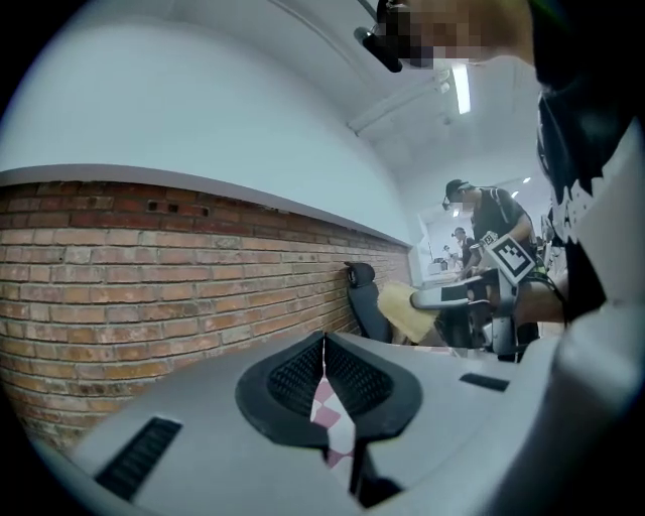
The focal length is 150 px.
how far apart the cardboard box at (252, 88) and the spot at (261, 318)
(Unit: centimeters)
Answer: can't see any cardboard box
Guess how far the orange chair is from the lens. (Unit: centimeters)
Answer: no orange chair in this image
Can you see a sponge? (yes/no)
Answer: yes
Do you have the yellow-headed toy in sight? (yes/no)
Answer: no
